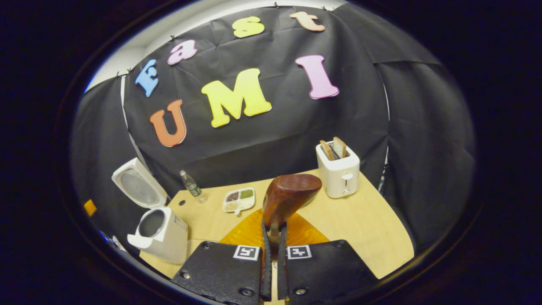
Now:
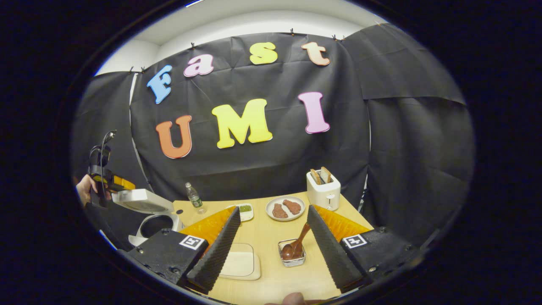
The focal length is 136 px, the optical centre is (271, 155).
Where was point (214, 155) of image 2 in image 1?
[211, 135]
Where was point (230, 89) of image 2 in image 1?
[218, 65]
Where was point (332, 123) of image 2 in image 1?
[341, 87]
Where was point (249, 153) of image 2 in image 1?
[248, 128]
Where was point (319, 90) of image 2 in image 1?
[318, 54]
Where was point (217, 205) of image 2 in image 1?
[218, 191]
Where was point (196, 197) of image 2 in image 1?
[194, 185]
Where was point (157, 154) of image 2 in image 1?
[155, 146]
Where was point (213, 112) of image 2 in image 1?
[203, 90]
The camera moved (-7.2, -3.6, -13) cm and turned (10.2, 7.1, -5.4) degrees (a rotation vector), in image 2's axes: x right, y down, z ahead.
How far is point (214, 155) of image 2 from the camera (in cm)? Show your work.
Match in image 1: (211, 135)
Lens distortion: too large to triangulate
Depth ≈ 85.2 cm
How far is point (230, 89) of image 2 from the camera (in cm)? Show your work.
Match in image 1: (218, 65)
Lens distortion: too large to triangulate
Depth ≈ 78.6 cm
